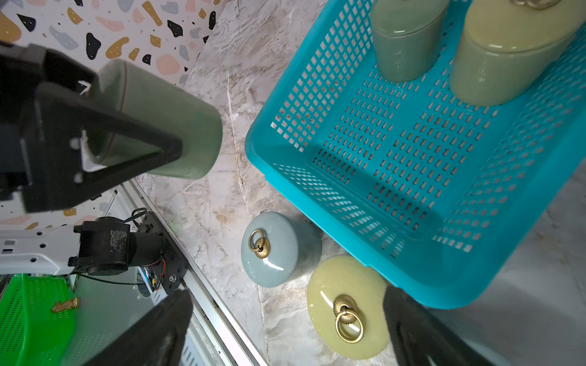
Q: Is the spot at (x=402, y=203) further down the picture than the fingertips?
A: No.
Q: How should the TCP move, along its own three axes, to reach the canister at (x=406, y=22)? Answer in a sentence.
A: Move the gripper 12.4 cm to the right, 13.3 cm up and 20.6 cm forward.
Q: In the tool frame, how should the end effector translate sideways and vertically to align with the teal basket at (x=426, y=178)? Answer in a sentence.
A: The sideways and vertical offset from the gripper's axis to the teal basket at (x=426, y=178) is 16.8 cm to the right and 2.2 cm down.
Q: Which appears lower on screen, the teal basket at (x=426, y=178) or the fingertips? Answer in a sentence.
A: In the camera image, the fingertips appear lower than the teal basket at (x=426, y=178).
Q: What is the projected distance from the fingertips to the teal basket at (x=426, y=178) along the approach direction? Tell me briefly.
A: 16.7 cm along the approach axis.
